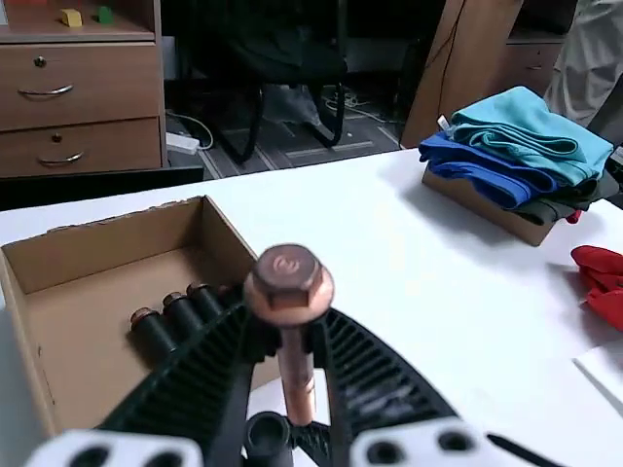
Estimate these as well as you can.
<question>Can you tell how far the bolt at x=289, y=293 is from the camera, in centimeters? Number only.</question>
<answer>10.8</answer>
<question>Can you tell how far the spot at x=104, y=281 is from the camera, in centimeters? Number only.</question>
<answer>33.2</answer>
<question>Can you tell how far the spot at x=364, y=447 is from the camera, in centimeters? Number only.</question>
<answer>7.2</answer>
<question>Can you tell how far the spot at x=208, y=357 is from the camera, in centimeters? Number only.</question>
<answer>10.1</answer>
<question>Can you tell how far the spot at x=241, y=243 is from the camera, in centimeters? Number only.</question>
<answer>31.8</answer>
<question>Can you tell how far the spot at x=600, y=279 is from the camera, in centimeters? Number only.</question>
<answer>39.3</answer>
